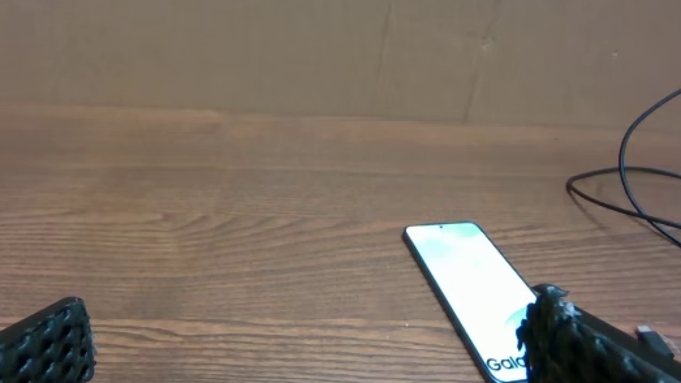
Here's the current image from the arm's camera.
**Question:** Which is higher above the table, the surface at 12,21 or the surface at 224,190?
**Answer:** the surface at 12,21

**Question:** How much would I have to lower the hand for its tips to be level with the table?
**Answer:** 16.6cm

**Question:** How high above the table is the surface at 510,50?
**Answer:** 10.8cm

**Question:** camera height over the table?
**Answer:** 24.4cm

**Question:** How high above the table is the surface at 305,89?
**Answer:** 3.5cm

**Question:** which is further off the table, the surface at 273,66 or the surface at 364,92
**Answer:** the surface at 273,66

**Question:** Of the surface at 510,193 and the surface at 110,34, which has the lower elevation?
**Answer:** the surface at 510,193

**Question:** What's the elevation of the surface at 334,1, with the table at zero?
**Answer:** 15.6cm

